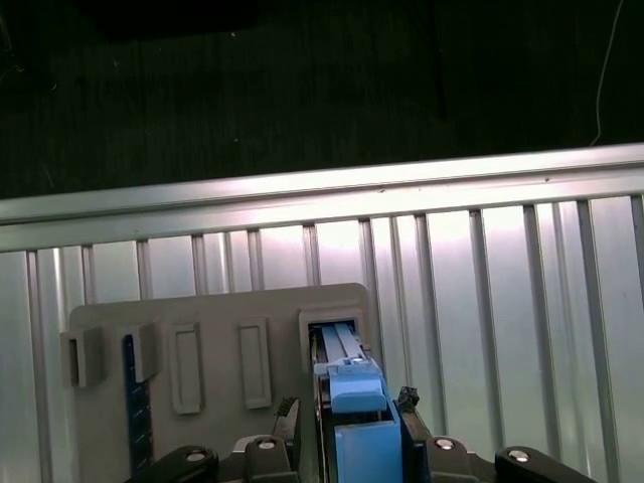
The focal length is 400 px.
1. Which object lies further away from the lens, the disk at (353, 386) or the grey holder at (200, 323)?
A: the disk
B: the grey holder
B
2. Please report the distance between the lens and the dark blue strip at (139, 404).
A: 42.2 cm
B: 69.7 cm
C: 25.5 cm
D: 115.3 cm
C
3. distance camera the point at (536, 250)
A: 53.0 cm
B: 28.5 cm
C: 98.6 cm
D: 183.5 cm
B
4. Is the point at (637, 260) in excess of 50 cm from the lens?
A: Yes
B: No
B
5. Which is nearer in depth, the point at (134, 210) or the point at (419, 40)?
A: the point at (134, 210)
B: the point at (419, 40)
A
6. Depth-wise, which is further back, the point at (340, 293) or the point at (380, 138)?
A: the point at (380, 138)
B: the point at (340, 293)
A
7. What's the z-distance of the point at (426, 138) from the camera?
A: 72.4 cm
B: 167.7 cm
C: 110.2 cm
C
